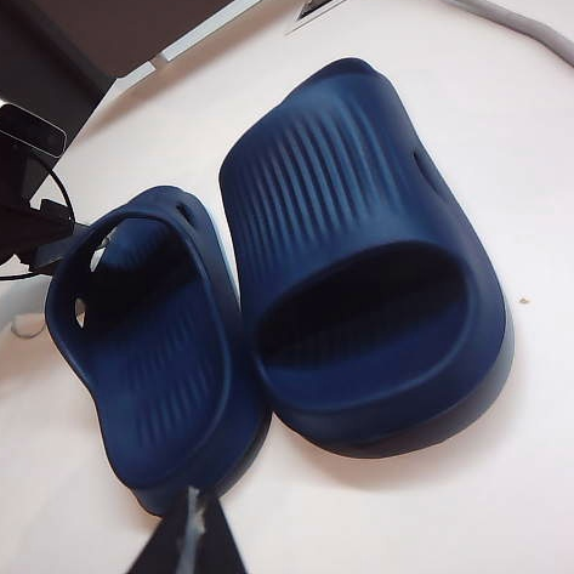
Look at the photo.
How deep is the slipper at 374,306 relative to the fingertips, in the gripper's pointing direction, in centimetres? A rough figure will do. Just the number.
13

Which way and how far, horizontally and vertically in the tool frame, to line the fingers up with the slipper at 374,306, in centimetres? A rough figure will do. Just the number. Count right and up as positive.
[6, -5]

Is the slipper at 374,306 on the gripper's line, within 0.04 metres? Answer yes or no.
no

